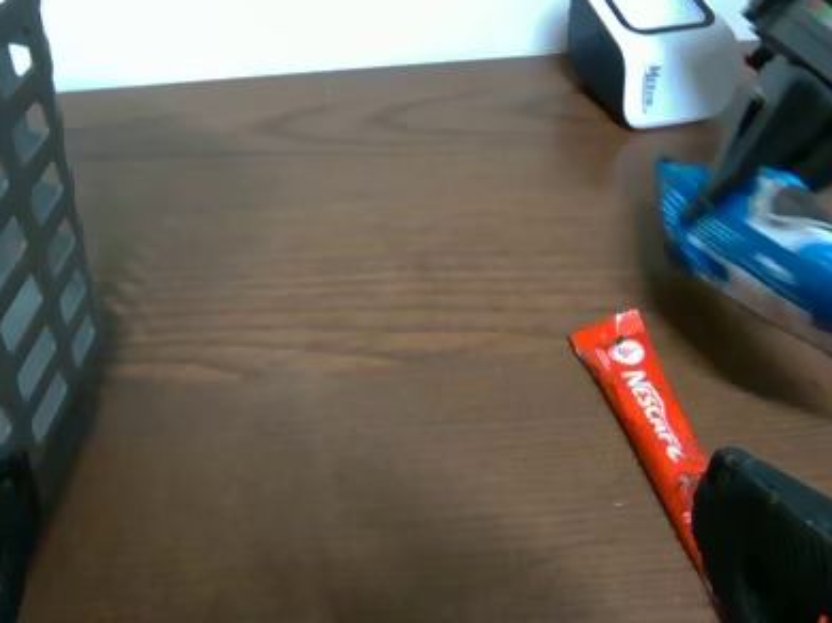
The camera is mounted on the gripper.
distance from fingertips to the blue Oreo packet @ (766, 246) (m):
0.231
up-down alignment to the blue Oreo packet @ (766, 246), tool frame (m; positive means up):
-0.045
